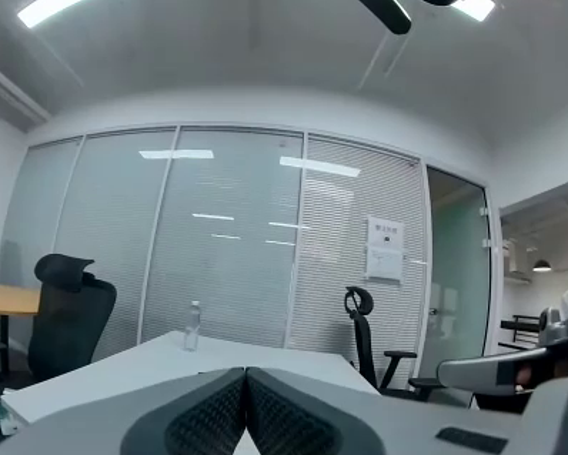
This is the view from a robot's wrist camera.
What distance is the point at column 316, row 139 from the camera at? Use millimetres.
1817 millimetres
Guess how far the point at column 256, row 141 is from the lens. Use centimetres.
174.9 centimetres
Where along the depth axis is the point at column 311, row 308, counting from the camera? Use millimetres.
1440 millimetres
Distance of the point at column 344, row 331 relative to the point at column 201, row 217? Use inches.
52.5 inches
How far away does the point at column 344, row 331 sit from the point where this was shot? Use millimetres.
1424 millimetres
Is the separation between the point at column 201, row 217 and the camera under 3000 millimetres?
Yes
